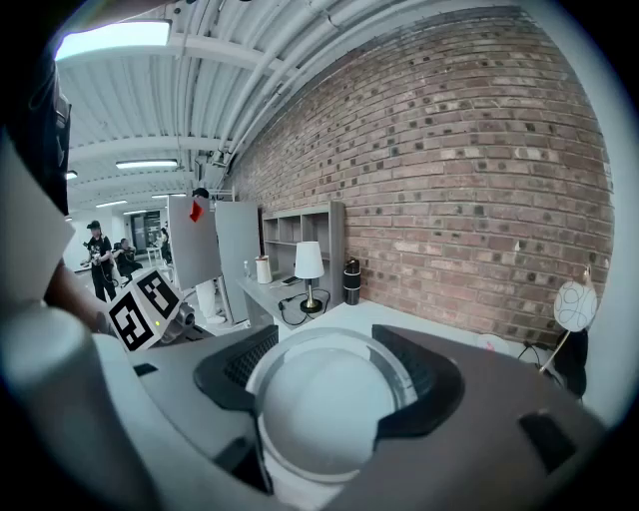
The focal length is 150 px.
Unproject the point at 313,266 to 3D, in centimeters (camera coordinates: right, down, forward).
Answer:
(-5.1, 6.5, 74.0)

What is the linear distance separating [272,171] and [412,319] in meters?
1.77

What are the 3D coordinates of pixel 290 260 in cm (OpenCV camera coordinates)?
(-30.1, 6.4, 134.1)

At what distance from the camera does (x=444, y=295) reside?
56.0cm

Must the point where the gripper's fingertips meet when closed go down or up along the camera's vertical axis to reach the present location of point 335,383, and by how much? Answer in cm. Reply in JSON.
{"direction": "down", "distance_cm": 2.9}

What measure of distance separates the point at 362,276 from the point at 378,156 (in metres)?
0.68

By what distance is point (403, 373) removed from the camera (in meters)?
0.07

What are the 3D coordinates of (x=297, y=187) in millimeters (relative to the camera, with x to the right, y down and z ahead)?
(-221, -560, 1191)

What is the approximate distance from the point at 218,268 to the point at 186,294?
195.3 cm

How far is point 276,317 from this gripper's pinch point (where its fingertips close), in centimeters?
76.0

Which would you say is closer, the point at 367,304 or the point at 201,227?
the point at 367,304

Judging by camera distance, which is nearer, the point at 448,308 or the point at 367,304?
the point at 448,308

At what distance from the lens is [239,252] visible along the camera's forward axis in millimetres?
1595

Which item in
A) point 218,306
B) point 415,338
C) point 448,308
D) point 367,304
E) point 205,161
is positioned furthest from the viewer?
point 205,161

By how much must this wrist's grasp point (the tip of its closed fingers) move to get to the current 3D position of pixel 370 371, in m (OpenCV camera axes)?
(0.038, 0.024, -0.025)

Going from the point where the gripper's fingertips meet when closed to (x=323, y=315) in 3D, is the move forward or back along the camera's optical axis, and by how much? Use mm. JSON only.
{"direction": "forward", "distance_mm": 621}

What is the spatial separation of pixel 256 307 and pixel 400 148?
1.59 meters

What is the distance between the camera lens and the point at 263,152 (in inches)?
62.05

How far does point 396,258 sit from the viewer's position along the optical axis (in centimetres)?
71.1

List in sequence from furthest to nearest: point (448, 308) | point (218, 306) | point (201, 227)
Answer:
point (218, 306), point (201, 227), point (448, 308)

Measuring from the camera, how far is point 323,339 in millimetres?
97

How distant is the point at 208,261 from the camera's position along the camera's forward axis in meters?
1.32

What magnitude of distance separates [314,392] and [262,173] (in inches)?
80.72

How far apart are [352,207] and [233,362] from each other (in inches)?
34.68

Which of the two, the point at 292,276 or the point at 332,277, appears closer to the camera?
the point at 332,277

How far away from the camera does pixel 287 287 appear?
1.10 metres

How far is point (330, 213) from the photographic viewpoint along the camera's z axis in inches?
31.60
